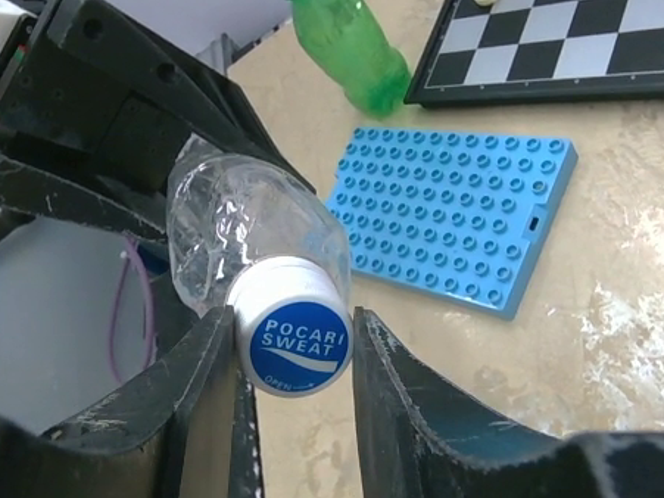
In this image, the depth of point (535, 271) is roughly 0.382 metres.
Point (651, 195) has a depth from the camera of 0.362 metres.
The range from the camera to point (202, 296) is 0.180 metres.
